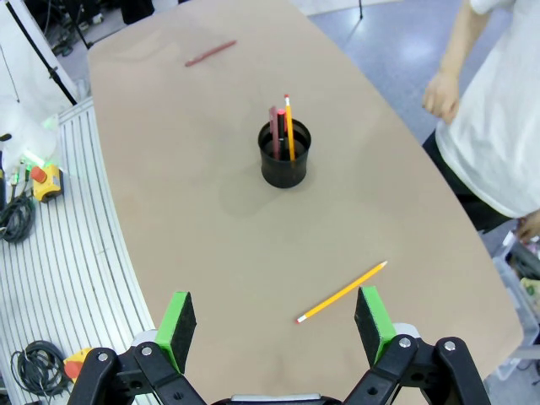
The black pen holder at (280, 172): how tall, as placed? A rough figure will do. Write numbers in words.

Nine centimetres

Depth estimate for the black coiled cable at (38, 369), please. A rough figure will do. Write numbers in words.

Fifty-two centimetres

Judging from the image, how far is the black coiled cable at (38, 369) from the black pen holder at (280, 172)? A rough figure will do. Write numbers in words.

Seventy-four centimetres

